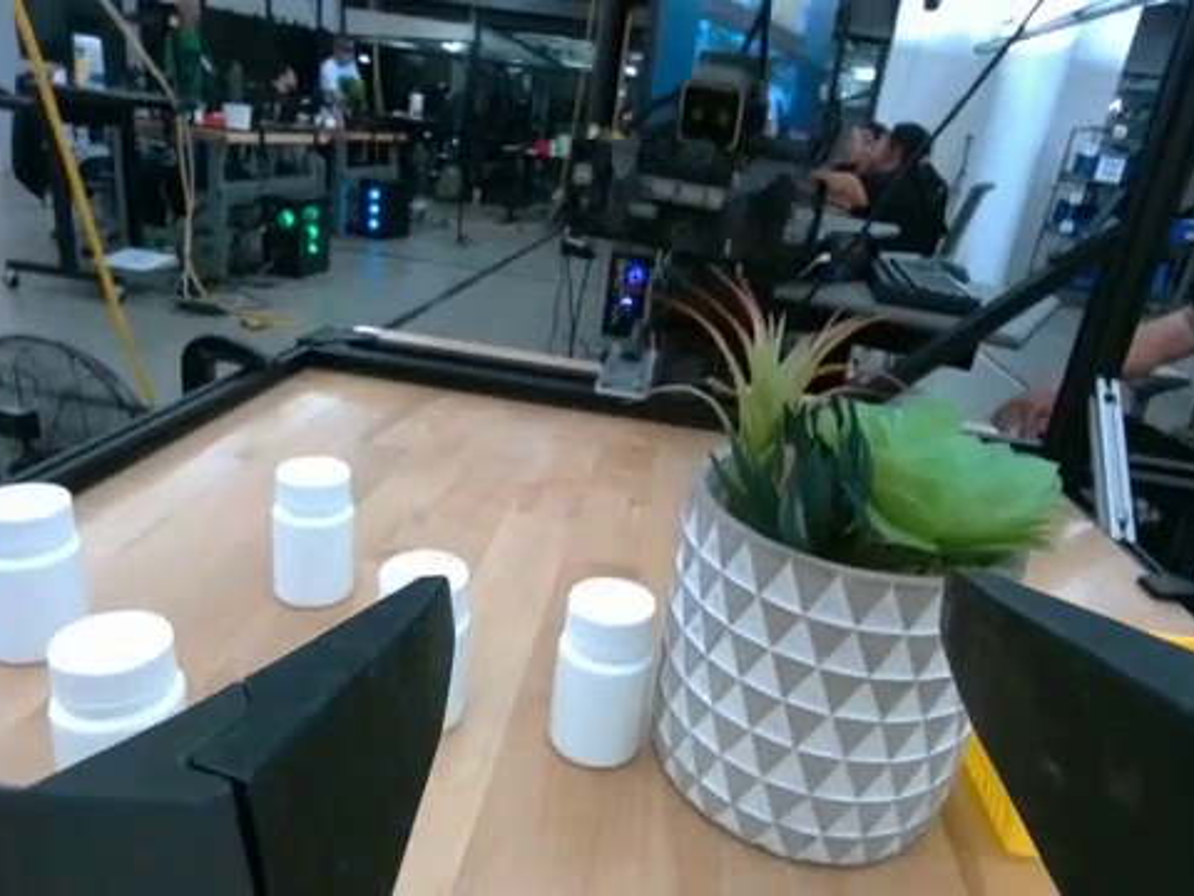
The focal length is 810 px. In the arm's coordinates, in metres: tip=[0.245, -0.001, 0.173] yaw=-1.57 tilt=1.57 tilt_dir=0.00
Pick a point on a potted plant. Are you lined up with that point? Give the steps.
Potted plant: at (856, 499)
Spot straight below the gripper: below the image
Gap right in the image ≈ 0.074 m
Gap up in the image ≈ 0.148 m
Image right, in the arm's axes = (cos(yaw), sin(yaw)) = (cos(-1.57), sin(-1.57)) = (0.001, -1.000)
Image up, in the arm's axes = (-sin(yaw), cos(yaw)) = (1.000, 0.001)
Move = gap right * image right + gap up * image up = 0.074 * (0.001, -1.000) + 0.148 * (1.000, 0.001) = (0.148, -0.074) m
New position = tip + move = (0.245, -0.001) + (0.148, -0.074) = (0.393, -0.075) m
Distance to move = sqrt(0.148^2 + (-0.074)^2) = 0.165 m
Lined up (within 0.02 m)? 0.165 >= 0.02, so no
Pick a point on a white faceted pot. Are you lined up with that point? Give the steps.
White faceted pot: at (814, 730)
Spot straight below the gripper: below the image
Gap right in the image ≈ 0.076 m
Gap up in the image ≈ 0.135 m
Image right, in the arm's axes = (cos(yaw), sin(yaw)) = (cos(-1.57), sin(-1.57)) = (0.001, -1.000)
Image up, in the arm's axes = (-sin(yaw), cos(yaw)) = (1.000, 0.001)
Move = gap right * image right + gap up * image up = 0.076 * (0.001, -1.000) + 0.135 * (1.000, 0.001) = (0.135, -0.076) m
New position = tip + move = (0.245, -0.001) + (0.135, -0.076) = (0.380, -0.077) m
Distance to move = sqrt(0.135^2 + (-0.076)^2) = 0.155 m
Lined up (within 0.02 m)? 0.155 >= 0.02, so no
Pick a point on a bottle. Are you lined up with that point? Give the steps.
Bottle: at (28, 576)
Spot straight below the gripper: below the image
Gap right in the image ≈ -0.242 m
Gap up in the image ≈ 0.202 m
Image right, in the arm's axes = (cos(yaw), sin(yaw)) = (cos(-1.57), sin(-1.57)) = (0.001, -1.000)
Image up, in the arm's axes = (-sin(yaw), cos(yaw)) = (1.000, 0.001)
Move = gap right * image right + gap up * image up = -0.242 * (0.001, -1.000) + 0.202 * (1.000, 0.001) = (0.202, 0.242) m
New position = tip + move = (0.245, -0.001) + (0.202, 0.242) = (0.447, 0.241) m
Distance to move = sqrt(0.202^2 + 0.242^2) = 0.315 m
Lined up (within 0.02 m)? 0.315 >= 0.02, so no
